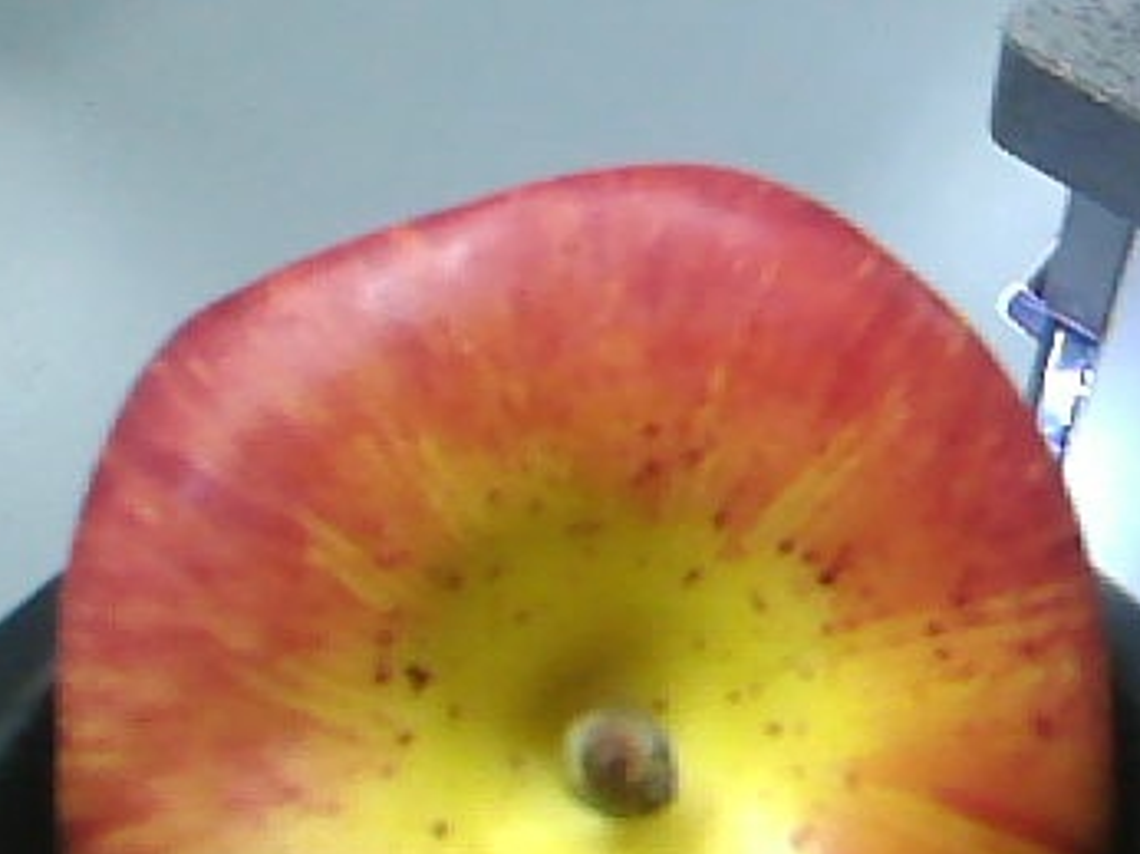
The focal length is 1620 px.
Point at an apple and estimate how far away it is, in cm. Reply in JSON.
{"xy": [581, 641], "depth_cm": 9.4}
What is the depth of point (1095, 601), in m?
0.100
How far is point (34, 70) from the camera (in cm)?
151.8
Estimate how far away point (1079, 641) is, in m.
0.096
